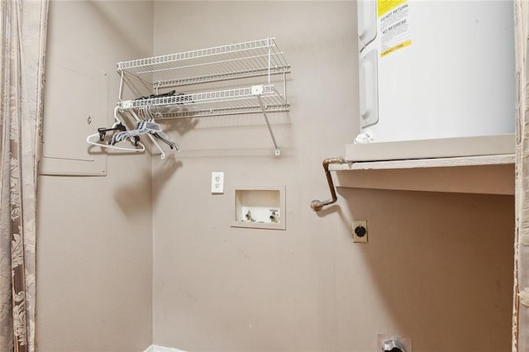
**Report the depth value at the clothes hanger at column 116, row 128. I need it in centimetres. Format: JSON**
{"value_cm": 133.9}

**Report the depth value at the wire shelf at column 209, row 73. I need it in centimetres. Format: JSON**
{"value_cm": 159.1}

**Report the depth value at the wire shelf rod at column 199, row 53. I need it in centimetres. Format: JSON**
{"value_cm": 160.7}

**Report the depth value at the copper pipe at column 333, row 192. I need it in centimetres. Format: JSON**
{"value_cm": 135.5}

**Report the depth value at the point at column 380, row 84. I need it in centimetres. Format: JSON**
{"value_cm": 98.5}

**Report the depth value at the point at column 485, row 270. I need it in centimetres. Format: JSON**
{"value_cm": 122.4}

